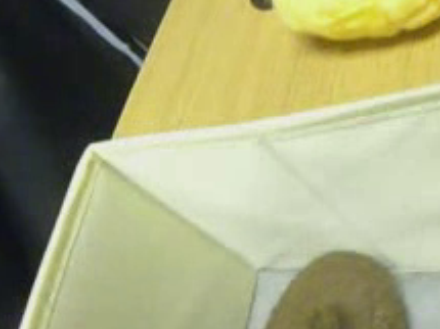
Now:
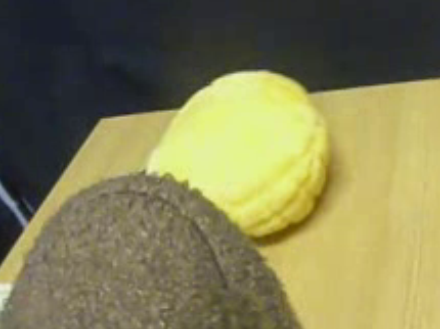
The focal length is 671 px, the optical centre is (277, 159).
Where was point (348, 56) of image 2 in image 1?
out of view
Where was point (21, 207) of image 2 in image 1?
[133, 47]
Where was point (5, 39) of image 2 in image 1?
out of view
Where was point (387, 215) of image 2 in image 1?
out of view
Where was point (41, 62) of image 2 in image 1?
out of view
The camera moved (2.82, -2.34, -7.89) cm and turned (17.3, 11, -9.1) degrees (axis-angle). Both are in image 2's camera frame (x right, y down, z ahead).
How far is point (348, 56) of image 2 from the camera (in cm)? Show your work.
Same point in image 1: out of view, so can't triangulate
Depth ≈ 81.7 cm
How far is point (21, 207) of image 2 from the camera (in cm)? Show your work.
Same point in image 1: (133, 47)
Lens distortion: too large to triangulate
Depth ≈ 111.7 cm
